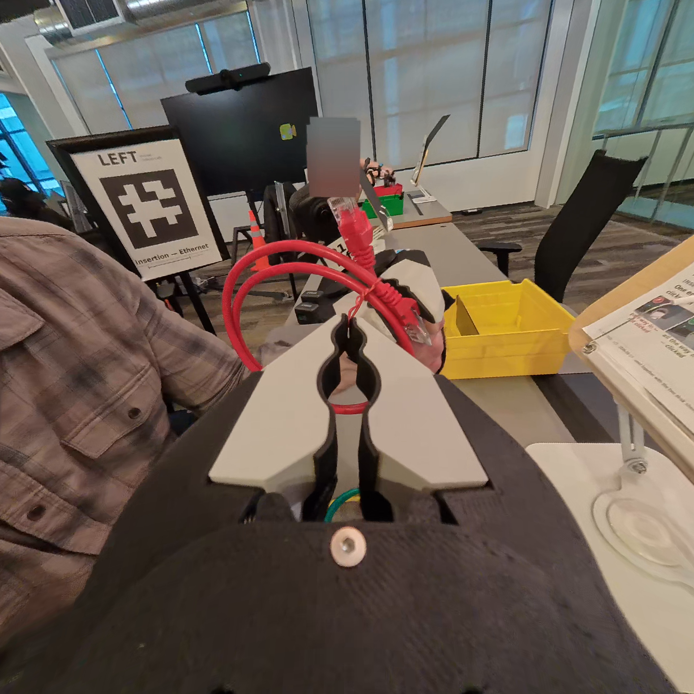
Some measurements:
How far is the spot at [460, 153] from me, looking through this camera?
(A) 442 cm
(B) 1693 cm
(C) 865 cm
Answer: (A)
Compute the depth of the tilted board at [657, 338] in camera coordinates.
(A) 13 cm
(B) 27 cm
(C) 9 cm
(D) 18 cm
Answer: (B)
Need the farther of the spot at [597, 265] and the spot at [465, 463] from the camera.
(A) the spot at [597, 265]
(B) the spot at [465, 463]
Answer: (A)
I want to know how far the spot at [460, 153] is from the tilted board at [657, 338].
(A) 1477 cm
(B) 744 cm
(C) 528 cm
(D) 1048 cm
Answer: (C)
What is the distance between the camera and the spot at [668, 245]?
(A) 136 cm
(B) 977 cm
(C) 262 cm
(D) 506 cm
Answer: (C)
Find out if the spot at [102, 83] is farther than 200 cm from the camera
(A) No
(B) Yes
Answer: (B)
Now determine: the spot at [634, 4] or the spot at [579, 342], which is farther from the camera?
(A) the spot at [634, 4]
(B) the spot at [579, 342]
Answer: (A)
